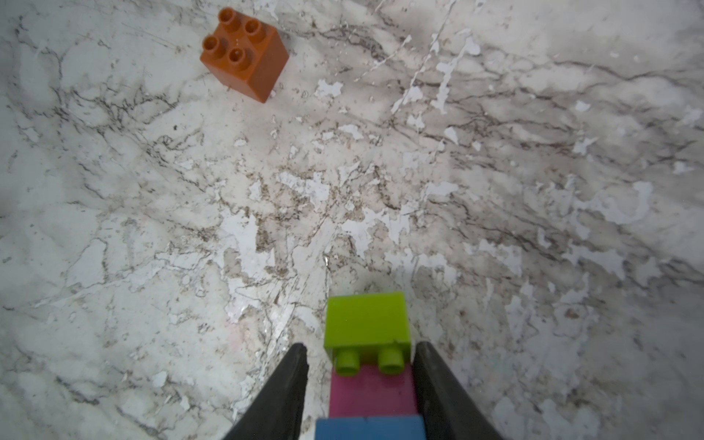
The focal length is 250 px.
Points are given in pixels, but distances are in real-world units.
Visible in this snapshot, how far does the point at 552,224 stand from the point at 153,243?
213 millimetres

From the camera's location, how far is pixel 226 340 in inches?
5.11

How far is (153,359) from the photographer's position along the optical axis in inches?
5.24

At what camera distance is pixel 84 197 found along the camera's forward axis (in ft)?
0.49

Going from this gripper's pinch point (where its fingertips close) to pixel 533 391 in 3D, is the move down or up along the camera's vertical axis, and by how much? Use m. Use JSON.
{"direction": "down", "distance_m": 0.022}

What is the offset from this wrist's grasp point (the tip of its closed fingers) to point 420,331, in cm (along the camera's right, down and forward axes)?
(3.2, 0.1, 2.5)

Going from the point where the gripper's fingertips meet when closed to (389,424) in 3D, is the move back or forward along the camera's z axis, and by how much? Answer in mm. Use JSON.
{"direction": "back", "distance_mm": 25}

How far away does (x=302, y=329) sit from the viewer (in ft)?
0.41

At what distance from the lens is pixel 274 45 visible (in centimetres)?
13.3

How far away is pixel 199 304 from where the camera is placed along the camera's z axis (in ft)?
0.44

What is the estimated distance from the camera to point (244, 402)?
0.12m

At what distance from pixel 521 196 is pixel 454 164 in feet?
0.12

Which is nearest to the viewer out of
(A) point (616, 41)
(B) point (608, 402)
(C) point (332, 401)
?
(C) point (332, 401)

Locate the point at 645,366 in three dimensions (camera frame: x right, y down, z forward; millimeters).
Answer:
(129, 61, 109)

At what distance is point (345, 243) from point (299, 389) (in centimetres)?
6.3

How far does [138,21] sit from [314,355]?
0.742ft

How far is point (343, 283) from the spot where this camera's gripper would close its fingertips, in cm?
3.8

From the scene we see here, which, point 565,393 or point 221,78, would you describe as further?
point 221,78

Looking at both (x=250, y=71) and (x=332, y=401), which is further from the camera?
(x=250, y=71)

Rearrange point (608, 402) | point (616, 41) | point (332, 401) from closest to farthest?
point (332, 401)
point (608, 402)
point (616, 41)

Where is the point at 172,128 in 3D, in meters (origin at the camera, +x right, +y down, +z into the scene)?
(-0.110, -0.051, 0.150)

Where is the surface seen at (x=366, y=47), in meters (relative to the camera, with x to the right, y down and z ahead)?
(0.008, -0.093, 0.143)

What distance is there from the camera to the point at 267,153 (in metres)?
0.14

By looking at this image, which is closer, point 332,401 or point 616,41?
point 332,401

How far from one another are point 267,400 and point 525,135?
153 mm

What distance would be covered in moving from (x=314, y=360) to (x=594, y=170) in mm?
164

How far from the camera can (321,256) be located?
0.427ft
